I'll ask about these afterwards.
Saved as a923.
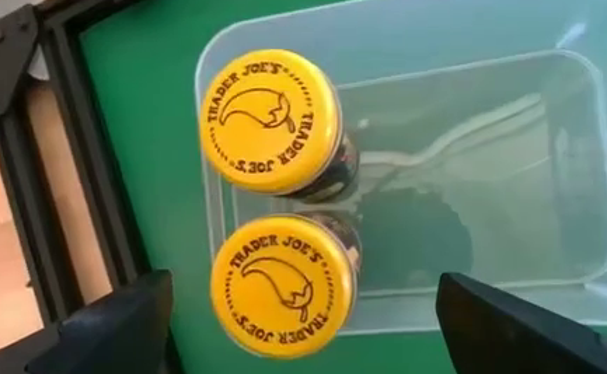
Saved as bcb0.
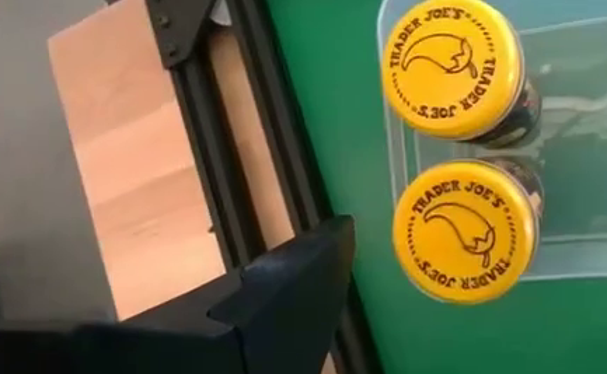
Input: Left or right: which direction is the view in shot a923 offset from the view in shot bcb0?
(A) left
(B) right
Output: (B)
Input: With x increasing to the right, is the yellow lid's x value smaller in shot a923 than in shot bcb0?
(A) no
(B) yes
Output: (B)
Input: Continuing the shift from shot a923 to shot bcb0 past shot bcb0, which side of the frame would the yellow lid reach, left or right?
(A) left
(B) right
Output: (B)
